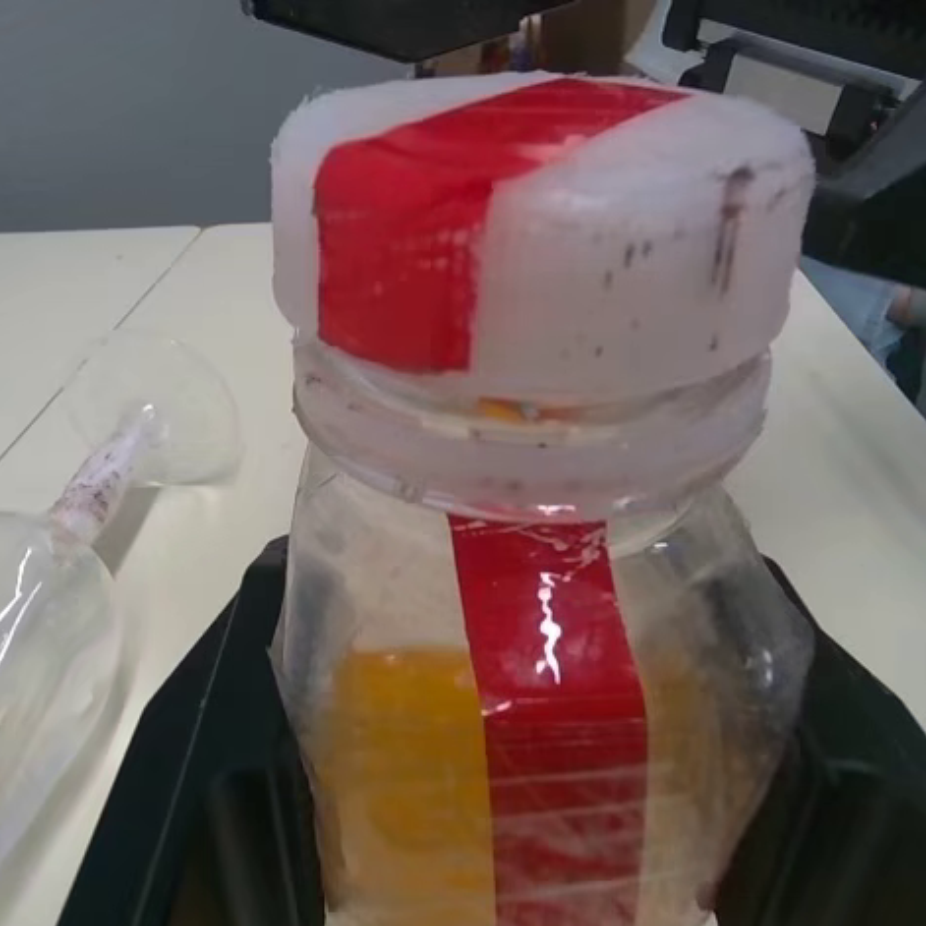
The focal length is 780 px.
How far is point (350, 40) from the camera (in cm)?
10.4
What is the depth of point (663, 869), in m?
0.062
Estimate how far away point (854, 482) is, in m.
0.308
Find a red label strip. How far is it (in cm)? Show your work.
Pixel: (551, 657)
Edges: (486, 735), (646, 717)
Size in pixels = sqrt((646 - 486)^2 + (735 - 717)^2) = 161 px
True size: about 1.2 cm
Distance = focal length * true size / size in pixels = 780 * 1.2 / 161 = 5.8 cm
